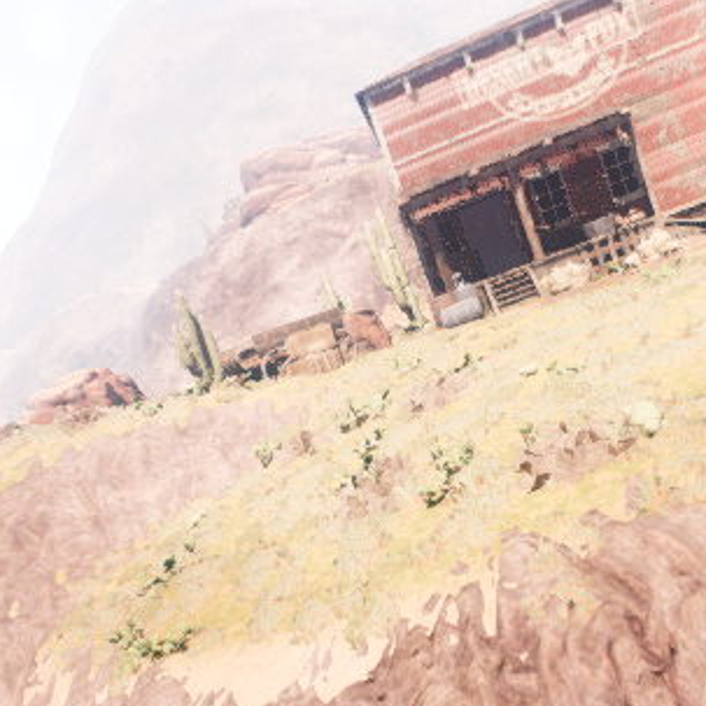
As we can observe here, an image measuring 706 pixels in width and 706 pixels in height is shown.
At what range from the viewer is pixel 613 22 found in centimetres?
2152

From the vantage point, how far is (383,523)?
10.0 m

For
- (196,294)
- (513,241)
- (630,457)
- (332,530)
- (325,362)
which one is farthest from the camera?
(196,294)

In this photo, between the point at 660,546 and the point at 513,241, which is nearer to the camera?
the point at 660,546

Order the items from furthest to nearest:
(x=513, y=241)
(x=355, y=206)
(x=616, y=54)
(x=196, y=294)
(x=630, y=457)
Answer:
(x=196, y=294)
(x=355, y=206)
(x=513, y=241)
(x=616, y=54)
(x=630, y=457)

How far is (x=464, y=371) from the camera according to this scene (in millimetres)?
13632

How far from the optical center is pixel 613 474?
835 cm

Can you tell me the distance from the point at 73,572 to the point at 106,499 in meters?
2.01

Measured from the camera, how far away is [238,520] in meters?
13.4

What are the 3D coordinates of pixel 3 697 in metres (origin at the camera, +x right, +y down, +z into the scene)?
(-5.67, 5.61, 11.52)

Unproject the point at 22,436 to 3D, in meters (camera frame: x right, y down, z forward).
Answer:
(-8.15, 2.17, 18.49)

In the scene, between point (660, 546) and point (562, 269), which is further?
point (562, 269)

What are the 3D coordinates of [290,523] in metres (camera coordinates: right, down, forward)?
(-1.02, 2.83, 11.96)

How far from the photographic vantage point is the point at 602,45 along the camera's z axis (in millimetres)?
21588

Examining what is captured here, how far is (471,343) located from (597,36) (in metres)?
11.0

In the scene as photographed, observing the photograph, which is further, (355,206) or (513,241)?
(355,206)

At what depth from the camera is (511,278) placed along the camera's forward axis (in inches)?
793

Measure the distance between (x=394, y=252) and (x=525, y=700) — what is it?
23.9 metres

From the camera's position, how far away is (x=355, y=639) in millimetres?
8132

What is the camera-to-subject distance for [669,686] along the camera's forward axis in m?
6.14

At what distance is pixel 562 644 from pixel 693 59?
63.2 ft

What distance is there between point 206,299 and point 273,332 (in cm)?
4334

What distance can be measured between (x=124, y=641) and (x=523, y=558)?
6.06 m
